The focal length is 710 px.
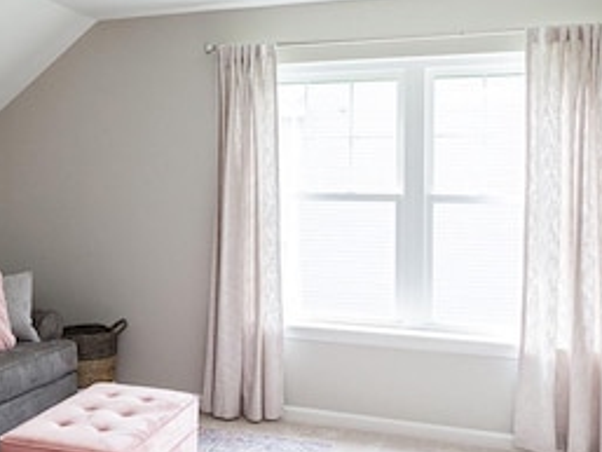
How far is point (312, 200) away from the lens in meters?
4.33

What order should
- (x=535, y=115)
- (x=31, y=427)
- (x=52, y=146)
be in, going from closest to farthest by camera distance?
(x=31, y=427)
(x=535, y=115)
(x=52, y=146)

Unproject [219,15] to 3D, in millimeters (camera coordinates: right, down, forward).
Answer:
(-515, -1298, 4251)

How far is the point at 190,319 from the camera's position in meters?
4.40

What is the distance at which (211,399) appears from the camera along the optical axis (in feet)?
14.0

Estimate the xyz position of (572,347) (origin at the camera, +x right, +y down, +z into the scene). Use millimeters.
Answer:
(1328, 596, 3822)

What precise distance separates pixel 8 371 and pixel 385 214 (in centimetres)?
224

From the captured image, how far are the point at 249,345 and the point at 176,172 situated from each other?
3.76 ft

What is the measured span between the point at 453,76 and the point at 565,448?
6.64ft

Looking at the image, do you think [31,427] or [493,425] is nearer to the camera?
[31,427]

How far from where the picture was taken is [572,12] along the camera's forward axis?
12.5 ft

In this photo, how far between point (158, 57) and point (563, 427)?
3077 millimetres

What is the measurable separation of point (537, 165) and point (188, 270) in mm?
2075

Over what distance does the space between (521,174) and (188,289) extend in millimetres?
2032

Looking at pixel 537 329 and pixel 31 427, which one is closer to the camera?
pixel 31 427

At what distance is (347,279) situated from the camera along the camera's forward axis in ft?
14.1

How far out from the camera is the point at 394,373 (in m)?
4.18

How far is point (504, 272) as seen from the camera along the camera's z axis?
4.07 meters

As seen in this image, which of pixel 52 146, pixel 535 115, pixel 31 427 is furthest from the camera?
pixel 52 146

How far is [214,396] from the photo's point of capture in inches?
168

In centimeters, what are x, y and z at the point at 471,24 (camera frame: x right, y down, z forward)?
(91, -110, 395)

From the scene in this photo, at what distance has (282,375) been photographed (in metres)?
4.25
